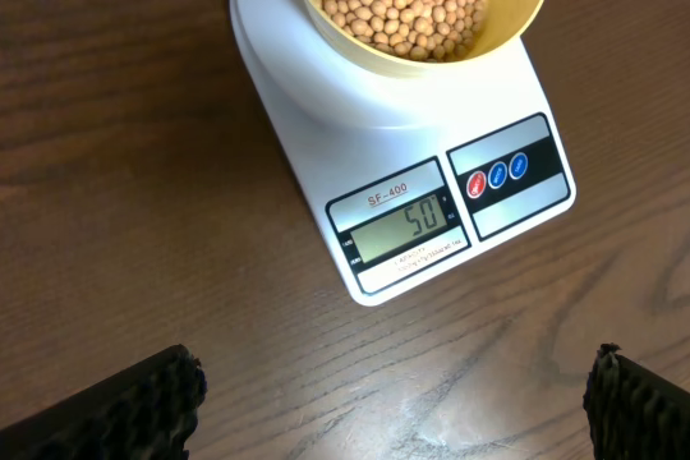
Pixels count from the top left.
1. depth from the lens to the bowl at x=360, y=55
7 inches
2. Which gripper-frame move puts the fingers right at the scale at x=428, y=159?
1 inch right, 0 inches up, 6 inches forward
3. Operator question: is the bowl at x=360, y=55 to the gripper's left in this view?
yep
